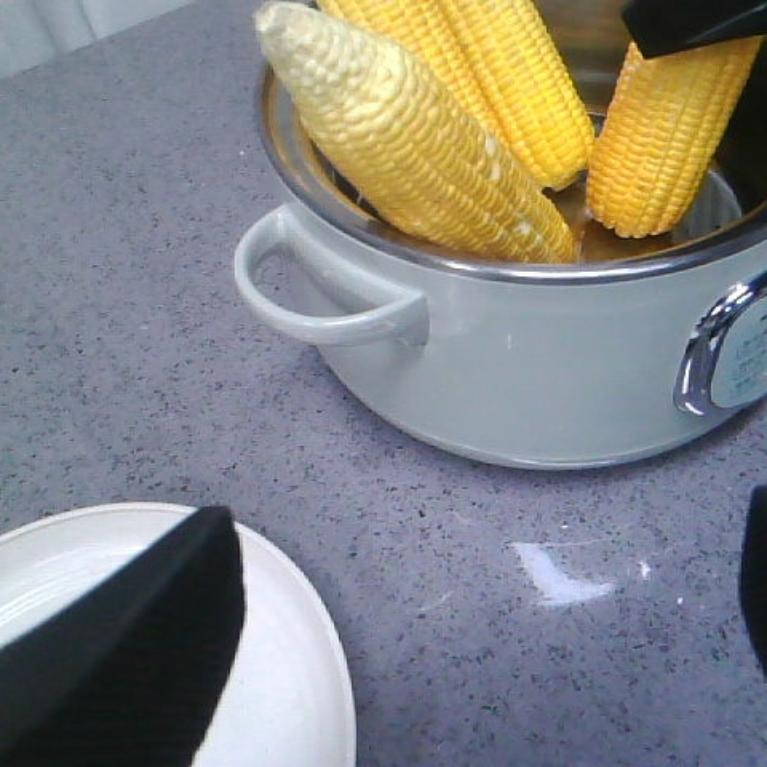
Would a gripper nudging the corn at x=670, y=112 straight to the image's closest side edge push it right or left? Right.
If the corn at x=670, y=112 were removed, would the number of items to the right of the gripper, from the camera's view, go down? Yes.
If the pot at x=601, y=360 were pushed a little toward the left edge of the frame, would it get farther from the centre? No.
